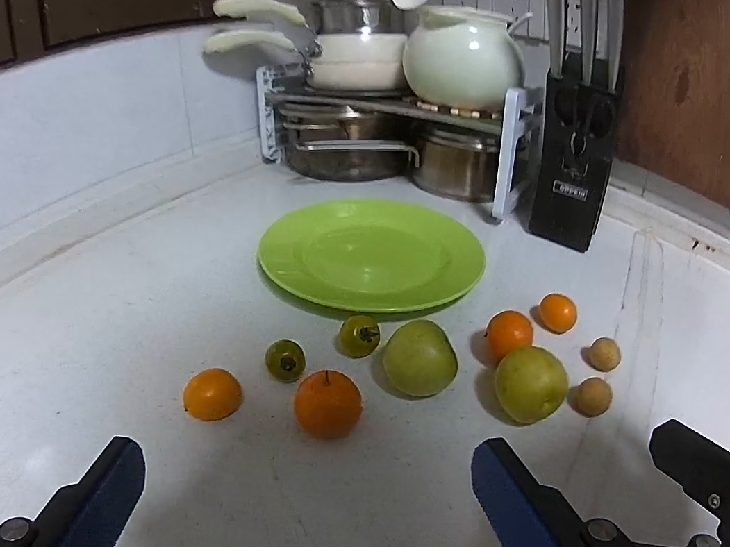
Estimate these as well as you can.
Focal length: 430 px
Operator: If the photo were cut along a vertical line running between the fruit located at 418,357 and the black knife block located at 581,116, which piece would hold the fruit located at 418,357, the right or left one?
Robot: Left
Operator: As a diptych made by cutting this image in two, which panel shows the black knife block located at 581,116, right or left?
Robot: Right
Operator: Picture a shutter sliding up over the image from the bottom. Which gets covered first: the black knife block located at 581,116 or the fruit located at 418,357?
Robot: The fruit
